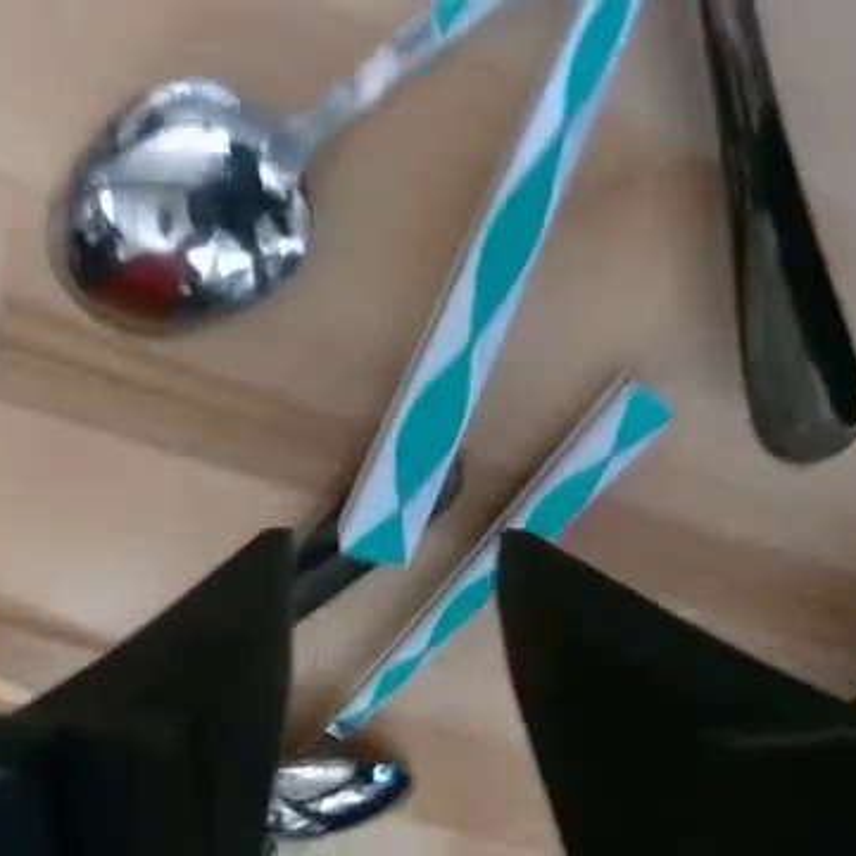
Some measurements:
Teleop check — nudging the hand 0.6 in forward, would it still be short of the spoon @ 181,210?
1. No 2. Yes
2.

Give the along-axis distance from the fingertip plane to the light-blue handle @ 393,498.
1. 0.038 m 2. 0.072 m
1.

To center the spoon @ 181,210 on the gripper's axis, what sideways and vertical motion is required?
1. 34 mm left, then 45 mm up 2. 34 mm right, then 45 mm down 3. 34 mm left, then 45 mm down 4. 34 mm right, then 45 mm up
1.

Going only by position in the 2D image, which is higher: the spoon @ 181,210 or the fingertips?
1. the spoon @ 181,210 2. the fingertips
1.

